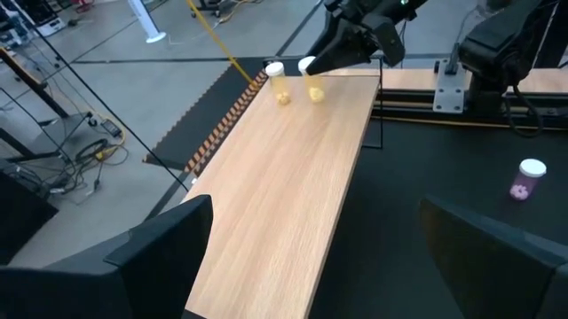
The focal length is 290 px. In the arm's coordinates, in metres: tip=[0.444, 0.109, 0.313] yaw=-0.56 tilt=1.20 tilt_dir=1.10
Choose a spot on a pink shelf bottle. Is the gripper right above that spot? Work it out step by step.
Pink shelf bottle: pixel (531, 167)
Going straight down, the gripper lands: below the image
Offset right in the image ~ 0.264 m
Offset up in the image ~ 0.206 m
Image right, in the arm's axes = (cos(yaw), sin(yaw)) = (cos(-0.56), sin(-0.56)) = (0.847, -0.531)
Image up, in the arm's axes = (-sin(yaw), cos(yaw)) = (0.531, 0.847)
Move = offset right * image right + offset up * image up = 0.264 * (0.847, -0.531) + 0.206 * (0.531, 0.847) = (0.333, 0.034) m
New position = tip + move = (0.444, 0.109) + (0.333, 0.034) = (0.777, 0.143) m
Distance to move = sqrt(0.333**2 + 0.034**2) = 0.335 m
Lined up (within 0.02 m)? 0.335 >= 0.02, so no
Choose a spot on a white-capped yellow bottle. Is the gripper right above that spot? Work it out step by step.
White-capped yellow bottle: pixel (275, 67)
Going straight down, the gripper lands: below the image
Offset right in the image ~ -0.047 m
Offset up in the image ~ 0.333 m
Image right, in the arm's axes = (cos(yaw), sin(yaw)) = (cos(-0.56), sin(-0.56)) = (0.847, -0.531)
Image up, in the arm's axes = (-sin(yaw), cos(yaw)) = (0.531, 0.847)
Move = offset right * image right + offset up * image up = -0.047 * (0.847, -0.531) + 0.333 * (0.531, 0.847) = (0.137, 0.307) m
New position = tip + move = (0.444, 0.109) + (0.137, 0.307) = (0.581, 0.416) m
Distance to move = sqrt(0.137**2 + 0.307**2) = 0.336 m
Lined up (within 0.02 m)? 0.336 >= 0.02, so no
